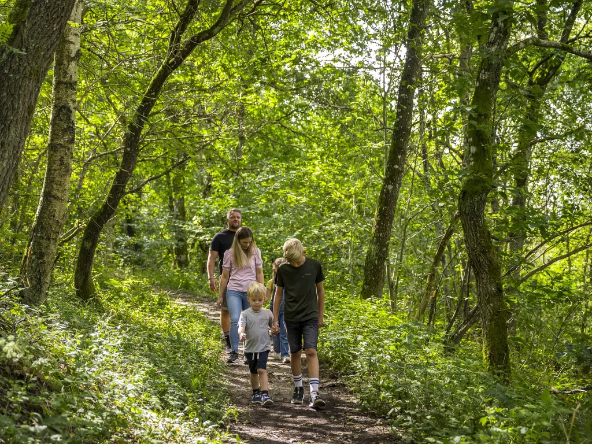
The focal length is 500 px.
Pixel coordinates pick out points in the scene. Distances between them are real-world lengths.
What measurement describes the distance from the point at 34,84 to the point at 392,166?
25.6 feet

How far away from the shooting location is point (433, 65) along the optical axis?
32.4ft

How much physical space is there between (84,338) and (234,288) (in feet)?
9.08

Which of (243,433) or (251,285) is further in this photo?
(251,285)

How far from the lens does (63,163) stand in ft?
22.3

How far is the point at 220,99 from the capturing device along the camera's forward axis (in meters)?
12.0

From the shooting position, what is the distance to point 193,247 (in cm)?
2839

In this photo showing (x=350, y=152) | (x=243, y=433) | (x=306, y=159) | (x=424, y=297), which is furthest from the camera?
(x=306, y=159)

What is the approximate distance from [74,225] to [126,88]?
324cm

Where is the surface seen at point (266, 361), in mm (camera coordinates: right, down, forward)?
(-385, 1797, 6520)

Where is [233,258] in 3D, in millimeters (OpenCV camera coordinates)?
(-1024, 599, 8234)

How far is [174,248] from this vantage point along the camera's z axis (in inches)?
958

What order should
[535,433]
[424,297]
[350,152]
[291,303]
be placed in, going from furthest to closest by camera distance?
[350,152] > [424,297] > [291,303] > [535,433]

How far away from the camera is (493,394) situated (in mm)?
4953

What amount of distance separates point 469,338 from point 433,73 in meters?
6.90

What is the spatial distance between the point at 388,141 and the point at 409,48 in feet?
7.37

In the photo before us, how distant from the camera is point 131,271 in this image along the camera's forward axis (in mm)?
19562

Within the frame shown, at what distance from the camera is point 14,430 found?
3.20 meters

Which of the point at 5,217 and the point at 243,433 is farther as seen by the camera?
the point at 5,217

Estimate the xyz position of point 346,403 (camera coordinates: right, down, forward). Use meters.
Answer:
(0.66, 2.37, 6.59)

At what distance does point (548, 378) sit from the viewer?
27.9 feet

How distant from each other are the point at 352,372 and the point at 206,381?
233 centimetres

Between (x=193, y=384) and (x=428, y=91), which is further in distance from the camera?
(x=428, y=91)
